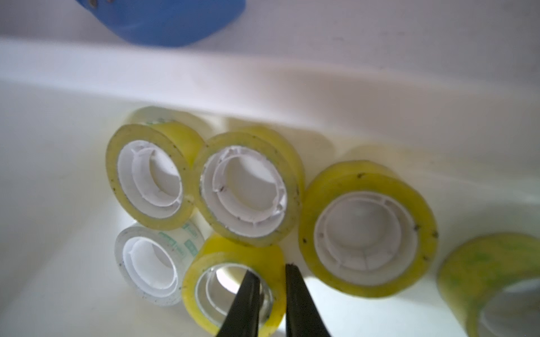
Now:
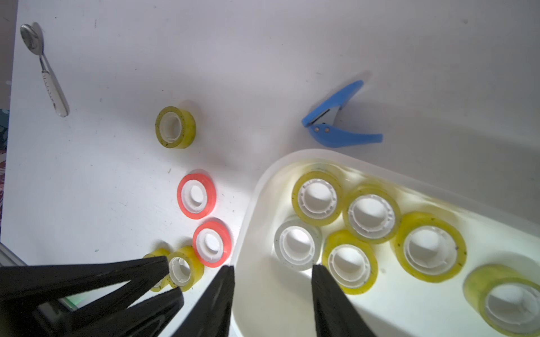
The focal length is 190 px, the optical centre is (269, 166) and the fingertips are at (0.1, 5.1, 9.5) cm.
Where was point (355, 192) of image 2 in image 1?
[201, 150]
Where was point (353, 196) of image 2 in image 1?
[200, 160]
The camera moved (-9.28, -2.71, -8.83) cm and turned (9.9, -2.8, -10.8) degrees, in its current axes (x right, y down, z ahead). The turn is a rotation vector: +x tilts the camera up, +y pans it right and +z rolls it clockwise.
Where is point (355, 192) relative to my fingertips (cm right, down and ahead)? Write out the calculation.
In image 1: (201, 150)
Lens distortion: small
With the camera's turn undone = (201, 150) rotated by (-9.9, 2.8, 10.8) degrees = (213, 171)
Parallax in x = 213 - 355 = -142 px
Pixels from centre = 213 - 269 = -56 px
Depth = (focal length * move right - pixels from centre * move ahead) / parallax = (190 * (-9.28) - (-56) * (-8.83)) / (-142) = (-1763.2 - 494.48) / (-142) = -2257.68 / (-142) = 15.9 cm
Right of the camera ~ 7.2 cm
Down from the camera ~ 2.0 cm
Offset = (right, down, depth) - fingertips = (7.2, 2.0, 15.9) - (0.1, 5.1, 9.5) = (7.1, -3.1, 6.4) cm
If I closed now, would that point be between the fingertips? no
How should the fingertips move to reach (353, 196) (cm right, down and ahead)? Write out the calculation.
In image 1: (200, 160)
Lens distortion: small
With the camera's turn undone = (200, 160) rotated by (-9.9, 2.8, 10.8) degrees = (209, 181)
Parallax in x = 209 - 353 = -144 px
Pixels from centre = 209 - 269 = -60 px
Depth = (focal length * move right - pixels from centre * move ahead) / parallax = (190 * (-9.28) - (-60) * (-8.83)) / (-144) = (-1763.2 - 529.8) / (-144) = -2293 / (-144) = 15.9 cm
Right of the camera ~ 7.0 cm
Down from the camera ~ 2.3 cm
Offset = (right, down, depth) - fingertips = (7.0, 2.3, 15.9) - (0.1, 5.1, 9.5) = (6.9, -2.8, 6.4) cm
If I closed now, would that point be between the fingertips? no
